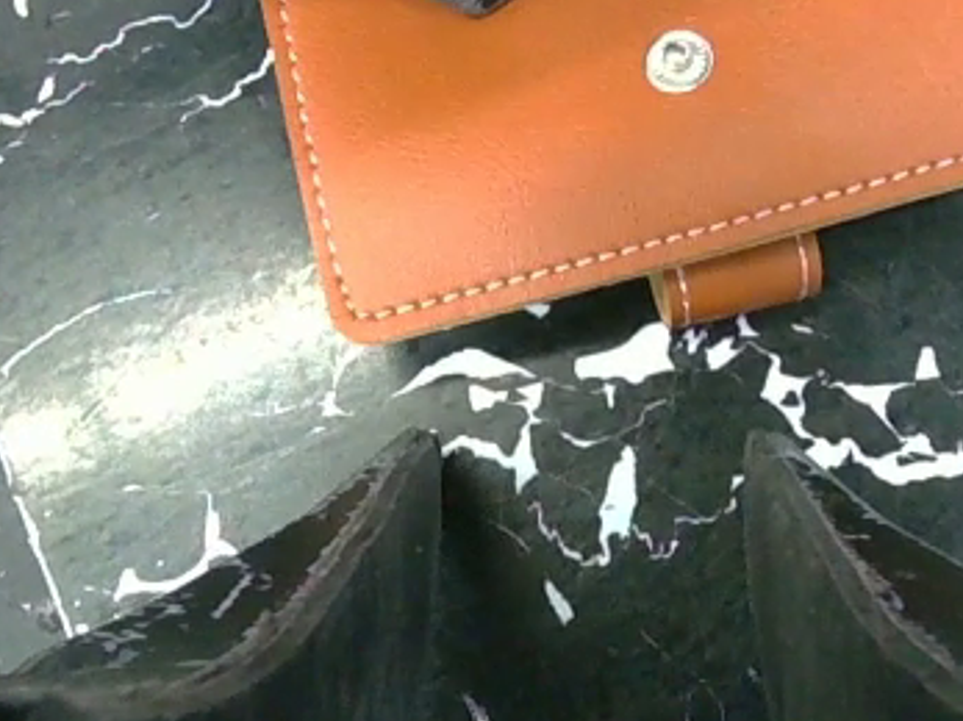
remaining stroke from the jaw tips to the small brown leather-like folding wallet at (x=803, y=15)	4.1 cm
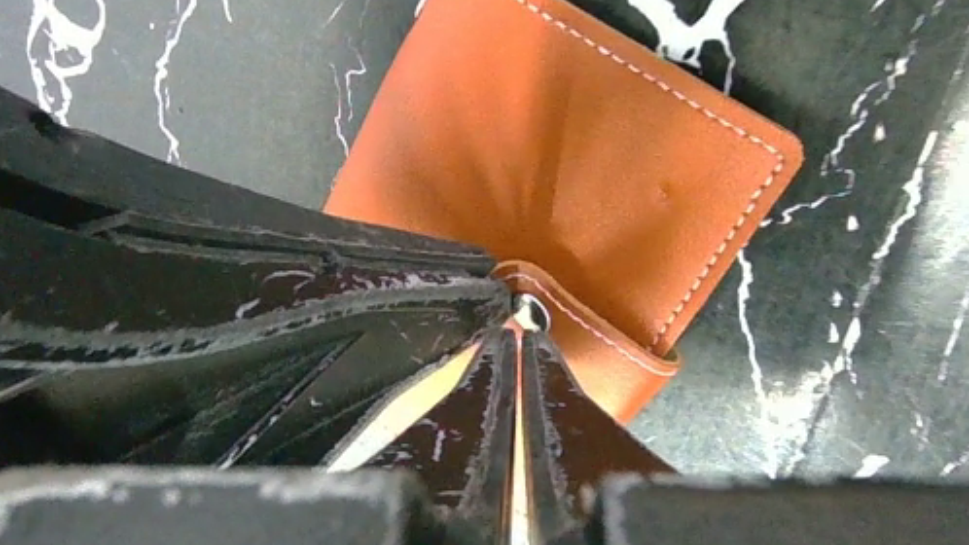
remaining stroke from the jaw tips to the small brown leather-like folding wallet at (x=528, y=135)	3.1 cm
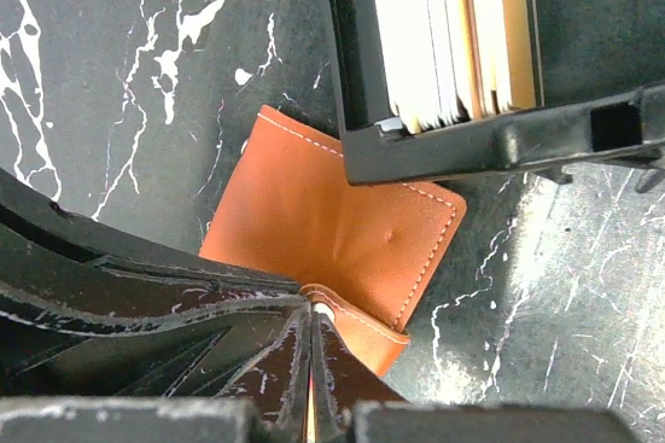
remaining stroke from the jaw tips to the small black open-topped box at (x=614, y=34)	5.6 cm
